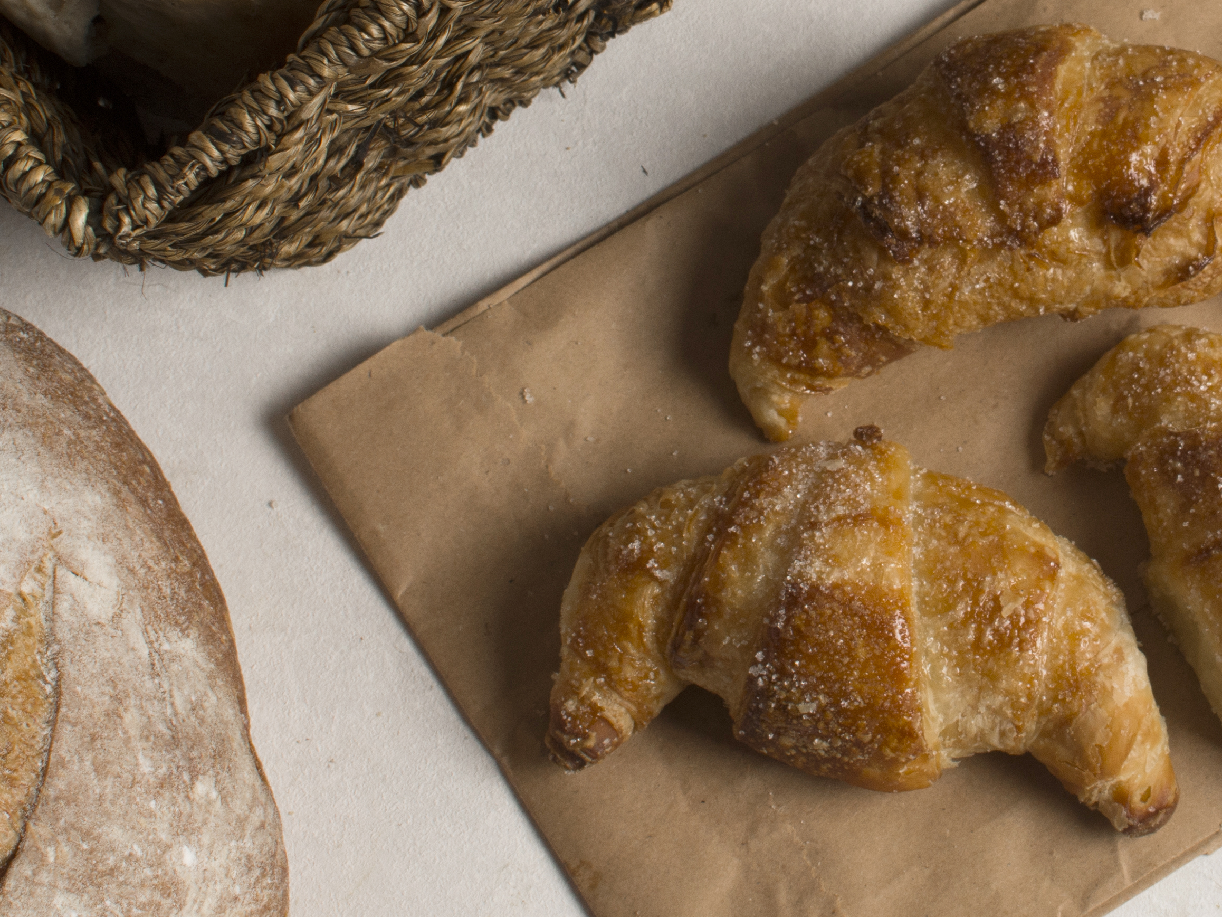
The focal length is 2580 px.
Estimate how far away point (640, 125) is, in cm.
56.1
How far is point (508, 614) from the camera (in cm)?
53.7
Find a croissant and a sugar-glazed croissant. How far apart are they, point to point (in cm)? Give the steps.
Croissant: pixel (1042, 211), depth ≈ 50.4 cm
Sugar-glazed croissant: pixel (861, 630), depth ≈ 49.2 cm
Offset in the image plane ≈ 8.7 cm
Depth offset = 50.4 − 49.2 = 1.2 cm
Total distance = √(offset in the image plane² + depth offset²) = √(8.7² + 1.2²) = 8.8 cm
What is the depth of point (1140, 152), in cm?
50.4
